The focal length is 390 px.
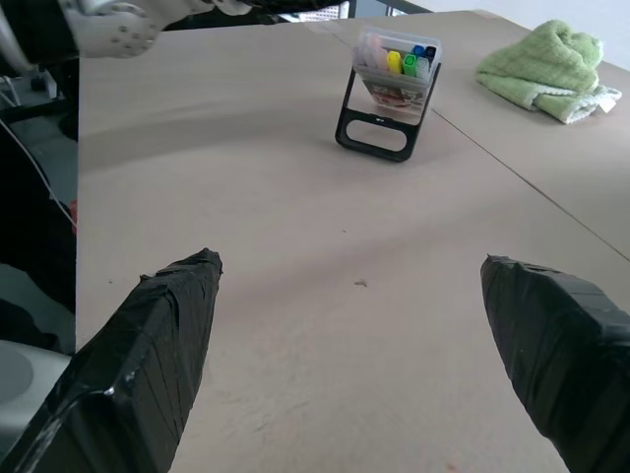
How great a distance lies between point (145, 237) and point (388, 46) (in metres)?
0.250

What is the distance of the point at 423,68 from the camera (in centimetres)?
31.4

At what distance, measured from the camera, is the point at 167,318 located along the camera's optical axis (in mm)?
69

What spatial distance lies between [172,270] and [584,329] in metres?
0.079

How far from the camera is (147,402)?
6.1cm

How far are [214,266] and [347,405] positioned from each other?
0.135 m

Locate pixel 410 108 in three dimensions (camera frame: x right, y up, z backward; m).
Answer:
(0.102, 0.128, -0.387)

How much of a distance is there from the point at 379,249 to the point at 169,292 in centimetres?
21.7

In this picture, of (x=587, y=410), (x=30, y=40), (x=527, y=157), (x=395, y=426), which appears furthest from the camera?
(x=527, y=157)

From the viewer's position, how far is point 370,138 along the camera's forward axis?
1.234ft

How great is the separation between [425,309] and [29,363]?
13.88 inches

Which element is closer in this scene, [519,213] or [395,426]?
[395,426]

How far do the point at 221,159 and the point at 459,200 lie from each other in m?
0.212

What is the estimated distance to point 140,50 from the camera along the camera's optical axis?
311mm

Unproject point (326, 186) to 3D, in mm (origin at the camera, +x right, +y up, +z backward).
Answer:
(14, 42, -329)

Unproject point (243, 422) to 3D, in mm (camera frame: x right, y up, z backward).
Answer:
(-33, -93, -192)

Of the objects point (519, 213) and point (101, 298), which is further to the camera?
point (519, 213)

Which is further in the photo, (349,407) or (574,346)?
(349,407)

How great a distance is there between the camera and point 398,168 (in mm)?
352

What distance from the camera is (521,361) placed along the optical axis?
0.081 m

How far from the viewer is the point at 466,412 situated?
0.197 m

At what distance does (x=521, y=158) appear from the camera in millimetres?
375

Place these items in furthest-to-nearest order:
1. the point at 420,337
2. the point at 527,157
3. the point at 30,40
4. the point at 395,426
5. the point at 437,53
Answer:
the point at 527,157
the point at 437,53
the point at 30,40
the point at 420,337
the point at 395,426
